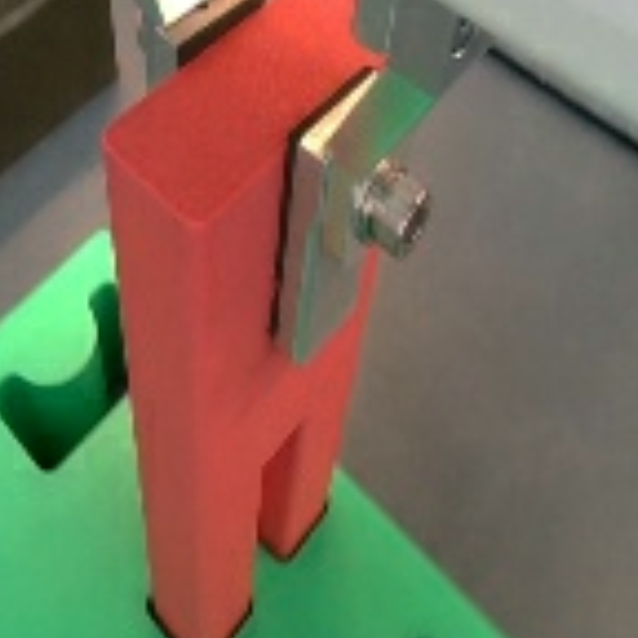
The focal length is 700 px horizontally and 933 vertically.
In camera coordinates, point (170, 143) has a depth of 11.5 centimeters.
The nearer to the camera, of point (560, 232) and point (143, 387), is point (143, 387).
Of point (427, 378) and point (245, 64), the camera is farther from point (427, 378).
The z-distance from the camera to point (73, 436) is 27.3 centimeters.
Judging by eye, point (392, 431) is 31.9 centimeters from the camera.
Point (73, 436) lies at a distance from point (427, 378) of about 16.3 centimeters.
